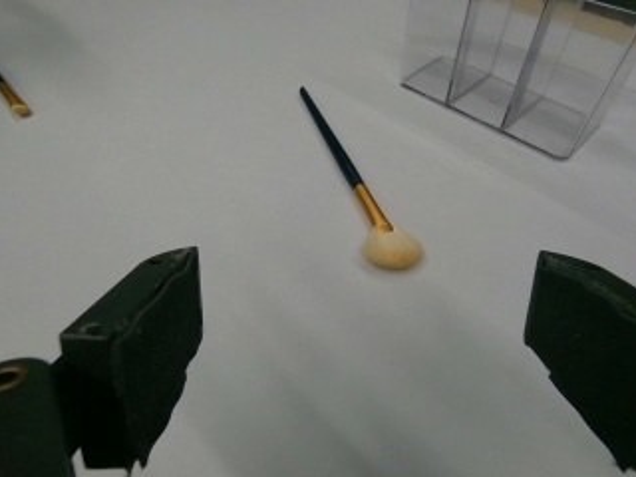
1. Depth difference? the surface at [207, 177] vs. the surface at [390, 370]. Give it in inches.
3.1 inches
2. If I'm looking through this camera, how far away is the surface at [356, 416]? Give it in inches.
6.4 inches
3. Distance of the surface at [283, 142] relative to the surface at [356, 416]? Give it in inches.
6.8 inches
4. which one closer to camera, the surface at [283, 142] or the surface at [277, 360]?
The surface at [277, 360]
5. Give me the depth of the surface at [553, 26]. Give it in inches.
8.5 inches
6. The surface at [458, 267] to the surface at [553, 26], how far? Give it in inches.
5.2 inches
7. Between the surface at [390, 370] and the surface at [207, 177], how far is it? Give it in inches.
5.9 inches
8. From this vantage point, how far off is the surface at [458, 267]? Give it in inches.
8.1 inches
